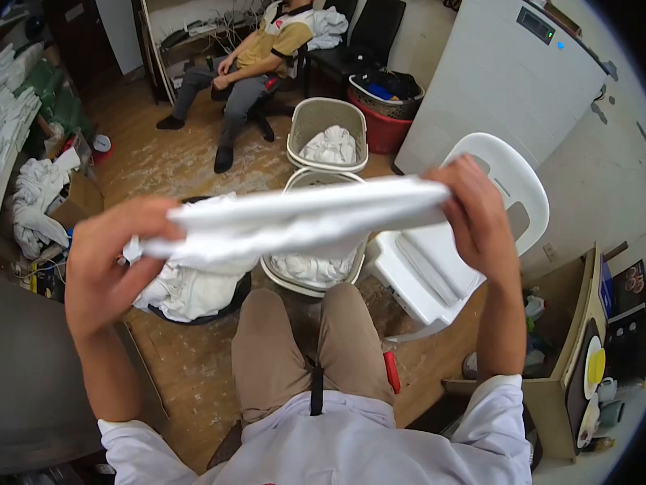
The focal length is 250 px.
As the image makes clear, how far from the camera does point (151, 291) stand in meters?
0.61

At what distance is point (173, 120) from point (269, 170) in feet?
3.08

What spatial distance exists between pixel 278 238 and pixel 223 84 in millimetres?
1280

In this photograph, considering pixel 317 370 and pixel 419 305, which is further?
pixel 419 305

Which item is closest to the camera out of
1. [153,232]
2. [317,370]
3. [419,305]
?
[153,232]

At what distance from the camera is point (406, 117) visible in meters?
1.28

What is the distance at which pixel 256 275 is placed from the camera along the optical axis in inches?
41.90

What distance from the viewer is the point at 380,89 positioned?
1.10m

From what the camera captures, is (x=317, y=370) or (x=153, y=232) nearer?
(x=153, y=232)

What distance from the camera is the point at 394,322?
1064 mm

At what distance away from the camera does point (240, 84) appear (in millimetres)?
970

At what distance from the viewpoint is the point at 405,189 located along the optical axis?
0.580 ft

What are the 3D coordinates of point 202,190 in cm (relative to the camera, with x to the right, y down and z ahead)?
(-65.5, -29.2, 122.9)

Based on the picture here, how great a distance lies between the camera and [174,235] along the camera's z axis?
136 mm

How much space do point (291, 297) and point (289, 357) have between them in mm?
577

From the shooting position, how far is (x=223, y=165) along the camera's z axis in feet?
4.20

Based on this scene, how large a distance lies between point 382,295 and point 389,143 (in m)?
0.90

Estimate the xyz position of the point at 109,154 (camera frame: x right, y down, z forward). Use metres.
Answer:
(-1.605, -0.708, 1.282)

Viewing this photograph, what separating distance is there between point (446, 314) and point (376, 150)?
115.7 centimetres

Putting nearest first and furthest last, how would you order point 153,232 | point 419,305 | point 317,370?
point 153,232
point 317,370
point 419,305

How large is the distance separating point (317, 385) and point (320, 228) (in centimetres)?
43.3

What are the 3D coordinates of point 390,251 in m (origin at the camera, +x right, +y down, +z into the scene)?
(0.214, 0.028, 0.765)
